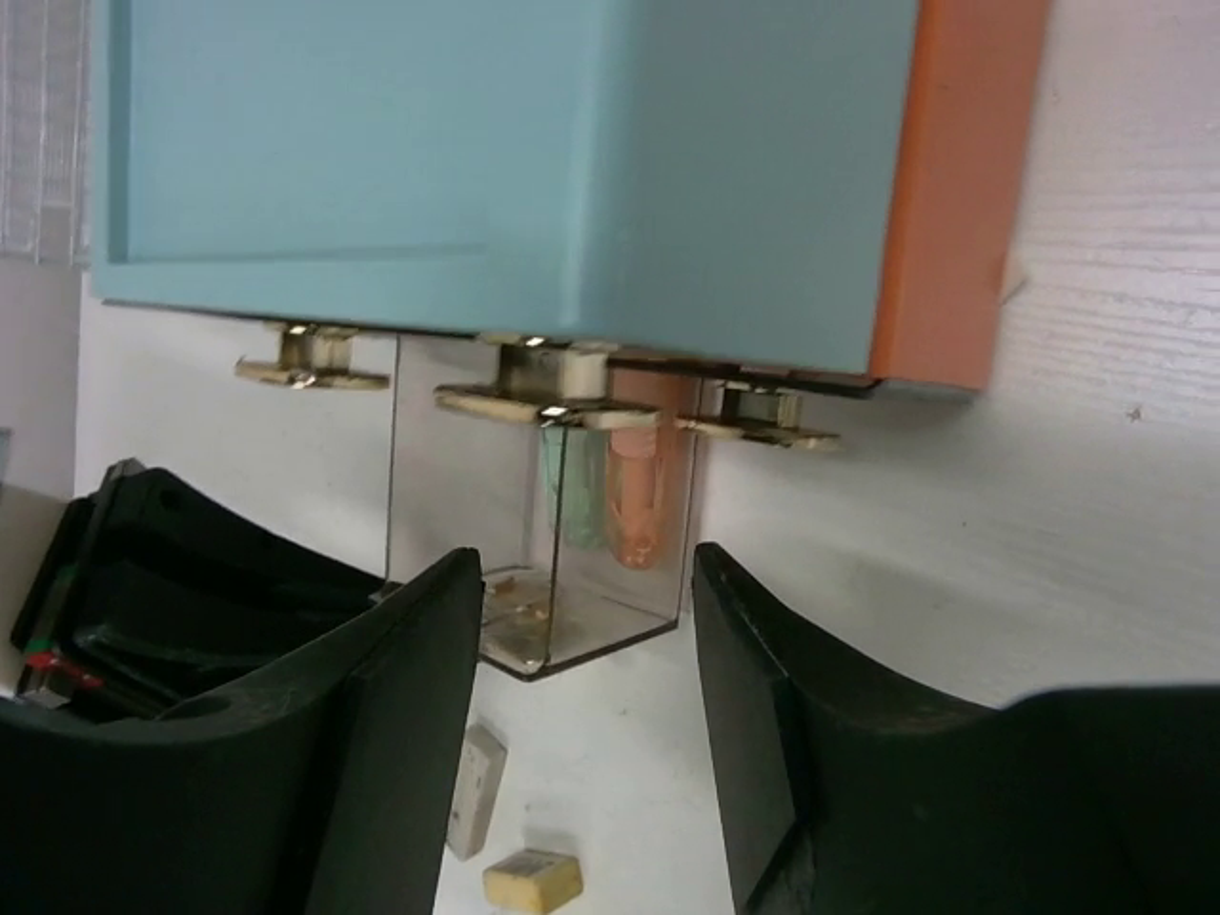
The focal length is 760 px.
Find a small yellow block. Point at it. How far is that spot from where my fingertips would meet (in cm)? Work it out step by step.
Where the fingertips would meet: at (587, 560), depth ≈ 14.9 cm
Small yellow block: at (530, 881), depth ≈ 27.3 cm
Ahead = object depth - fingertip depth = 27.3 - 14.9 = 12.4 cm
Right of the fingertips ≈ -2.5 cm
Down from the fingertips ≈ 13.4 cm
Total distance = √(ahead² + right² + down²) = √(12.4² + (-2.5)² + 13.4²) = 18.4 cm
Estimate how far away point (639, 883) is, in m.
0.267
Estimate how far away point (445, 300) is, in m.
0.087
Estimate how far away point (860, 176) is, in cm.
11.3
